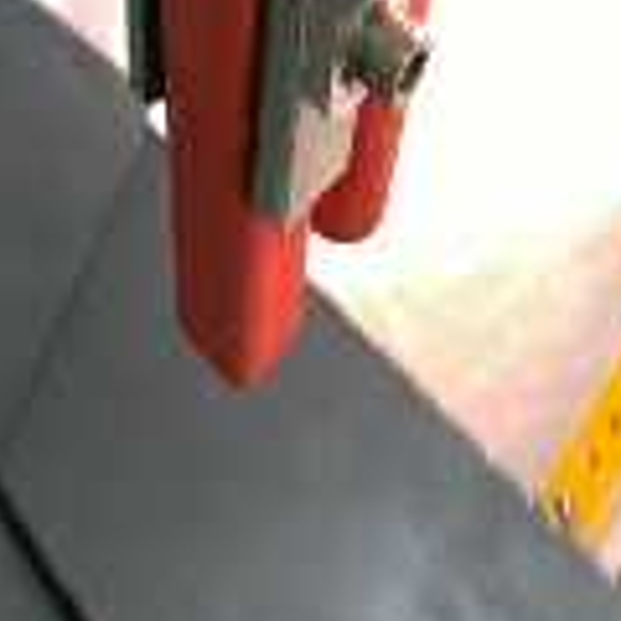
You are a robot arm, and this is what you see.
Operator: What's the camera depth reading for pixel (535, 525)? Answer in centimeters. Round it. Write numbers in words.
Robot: Forty-two centimetres
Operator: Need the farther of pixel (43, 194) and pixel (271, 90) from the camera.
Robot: Pixel (43, 194)
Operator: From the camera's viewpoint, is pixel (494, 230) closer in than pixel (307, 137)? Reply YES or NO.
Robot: NO
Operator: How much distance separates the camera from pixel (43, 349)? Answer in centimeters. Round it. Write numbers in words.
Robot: Forty-two centimetres
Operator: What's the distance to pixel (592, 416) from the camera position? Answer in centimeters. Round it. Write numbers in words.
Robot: Forty-eight centimetres
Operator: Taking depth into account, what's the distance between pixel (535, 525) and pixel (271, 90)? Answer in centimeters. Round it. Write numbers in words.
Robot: Thirty-four centimetres
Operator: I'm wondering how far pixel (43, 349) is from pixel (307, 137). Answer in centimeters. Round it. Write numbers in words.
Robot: Thirty-three centimetres
